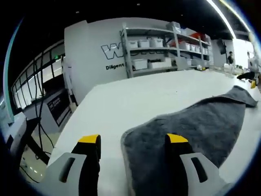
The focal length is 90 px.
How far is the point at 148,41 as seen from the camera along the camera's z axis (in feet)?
6.25

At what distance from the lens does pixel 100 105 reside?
0.36 metres

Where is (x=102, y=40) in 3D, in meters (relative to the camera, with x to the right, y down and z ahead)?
(-0.862, -1.647, 2.011)

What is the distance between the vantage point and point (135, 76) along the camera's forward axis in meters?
2.52

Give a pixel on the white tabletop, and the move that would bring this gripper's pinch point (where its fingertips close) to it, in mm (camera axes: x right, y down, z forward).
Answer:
(134,98), offset (13, -48, 253)

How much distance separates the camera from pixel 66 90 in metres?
1.82

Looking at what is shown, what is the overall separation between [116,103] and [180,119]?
0.821 ft

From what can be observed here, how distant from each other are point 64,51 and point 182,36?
384.9 cm

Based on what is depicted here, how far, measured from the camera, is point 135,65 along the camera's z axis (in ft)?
6.97

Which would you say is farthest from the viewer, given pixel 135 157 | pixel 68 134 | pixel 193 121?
pixel 68 134

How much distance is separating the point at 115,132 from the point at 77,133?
121mm

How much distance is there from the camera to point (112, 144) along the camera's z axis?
16.1 cm

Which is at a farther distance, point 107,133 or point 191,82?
point 191,82

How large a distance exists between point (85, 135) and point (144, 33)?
280.8 cm

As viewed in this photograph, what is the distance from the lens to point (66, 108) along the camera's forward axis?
1747 millimetres

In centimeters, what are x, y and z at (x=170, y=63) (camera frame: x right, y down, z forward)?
(117.9, -106.0, 233.6)

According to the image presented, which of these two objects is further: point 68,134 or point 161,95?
point 161,95

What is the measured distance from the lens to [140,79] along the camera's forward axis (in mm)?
734
